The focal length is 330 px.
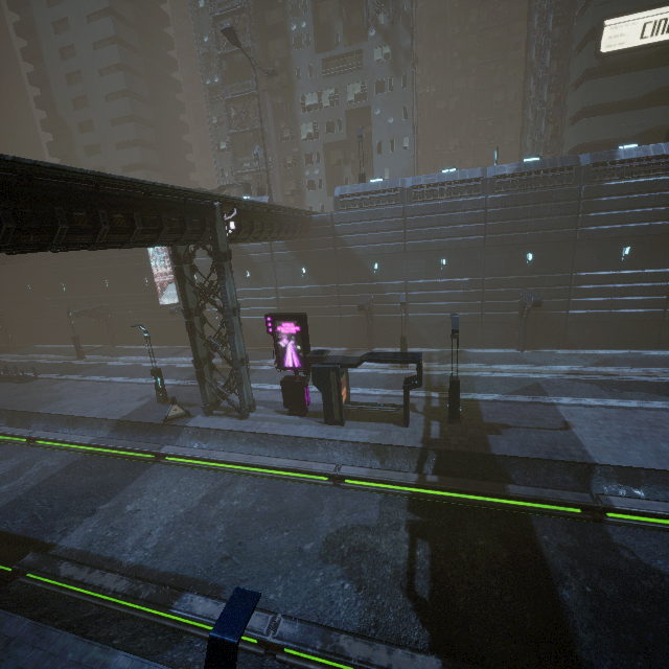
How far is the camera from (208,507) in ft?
48.0

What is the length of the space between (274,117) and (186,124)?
24.4 metres

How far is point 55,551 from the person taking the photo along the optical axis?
13.1 m

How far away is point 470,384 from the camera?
71.5ft

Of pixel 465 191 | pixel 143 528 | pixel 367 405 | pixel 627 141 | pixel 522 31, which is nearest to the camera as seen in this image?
pixel 143 528

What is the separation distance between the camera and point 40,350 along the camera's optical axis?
1569 inches

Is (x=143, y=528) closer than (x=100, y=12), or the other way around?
(x=143, y=528)

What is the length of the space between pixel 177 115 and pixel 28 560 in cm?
6418

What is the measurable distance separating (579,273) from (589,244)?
2.09 metres

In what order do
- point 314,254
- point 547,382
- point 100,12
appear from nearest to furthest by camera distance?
point 547,382 < point 314,254 < point 100,12

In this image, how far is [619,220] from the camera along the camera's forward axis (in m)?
23.0

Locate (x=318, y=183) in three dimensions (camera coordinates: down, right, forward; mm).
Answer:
(-18825, -2019, 41688)

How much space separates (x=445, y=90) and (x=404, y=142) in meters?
28.3

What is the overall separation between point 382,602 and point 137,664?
6.62 m

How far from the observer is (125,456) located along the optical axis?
18.6m

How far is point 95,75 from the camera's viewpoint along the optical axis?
150ft

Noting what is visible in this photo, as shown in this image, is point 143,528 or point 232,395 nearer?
point 143,528

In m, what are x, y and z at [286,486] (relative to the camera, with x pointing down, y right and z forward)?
(7.05, -2.21, 15.51)

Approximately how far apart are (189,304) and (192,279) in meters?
1.49

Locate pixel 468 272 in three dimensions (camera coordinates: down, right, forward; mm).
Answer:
(-4971, 10736, 26734)

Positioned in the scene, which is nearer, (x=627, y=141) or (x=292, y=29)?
(x=627, y=141)

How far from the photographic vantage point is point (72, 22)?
44406 millimetres

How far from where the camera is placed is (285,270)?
102 ft
